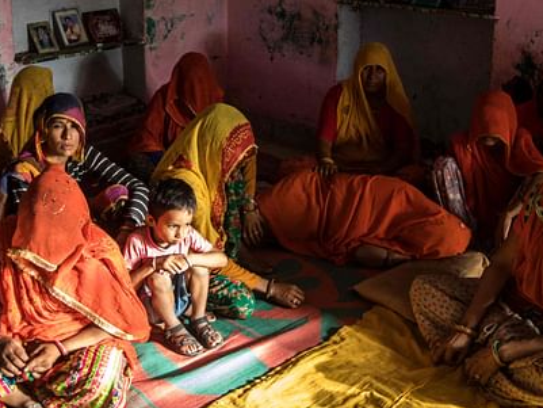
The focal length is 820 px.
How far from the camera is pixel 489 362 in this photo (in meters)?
3.07

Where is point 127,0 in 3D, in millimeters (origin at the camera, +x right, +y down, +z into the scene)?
(-1114, -1574, 6257)

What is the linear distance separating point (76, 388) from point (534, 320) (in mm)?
1674

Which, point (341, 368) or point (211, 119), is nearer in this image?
point (341, 368)

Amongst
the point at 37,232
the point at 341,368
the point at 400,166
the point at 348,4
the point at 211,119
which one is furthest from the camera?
the point at 348,4

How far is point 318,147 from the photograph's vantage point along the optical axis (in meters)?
4.92

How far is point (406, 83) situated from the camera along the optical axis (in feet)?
20.0

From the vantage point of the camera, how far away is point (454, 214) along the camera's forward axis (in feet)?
14.4

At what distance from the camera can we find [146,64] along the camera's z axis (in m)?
6.25

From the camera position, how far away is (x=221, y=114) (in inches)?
157

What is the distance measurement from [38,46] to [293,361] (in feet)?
11.4

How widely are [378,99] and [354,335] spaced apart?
6.40ft

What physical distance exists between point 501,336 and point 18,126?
286 cm

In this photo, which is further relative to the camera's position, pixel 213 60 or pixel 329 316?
pixel 213 60

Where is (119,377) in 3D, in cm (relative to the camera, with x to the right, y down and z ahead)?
(-54, 61, 296)

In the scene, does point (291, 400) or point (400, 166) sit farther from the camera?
point (400, 166)

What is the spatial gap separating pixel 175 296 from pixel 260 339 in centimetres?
41

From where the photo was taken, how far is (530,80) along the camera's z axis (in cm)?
504

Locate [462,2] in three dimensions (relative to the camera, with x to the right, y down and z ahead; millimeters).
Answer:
(1296, -1370, 5531)

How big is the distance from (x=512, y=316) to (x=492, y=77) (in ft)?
8.04

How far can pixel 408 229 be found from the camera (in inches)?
167

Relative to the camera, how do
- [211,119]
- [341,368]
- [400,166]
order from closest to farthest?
1. [341,368]
2. [211,119]
3. [400,166]

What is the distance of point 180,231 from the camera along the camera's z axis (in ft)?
11.0
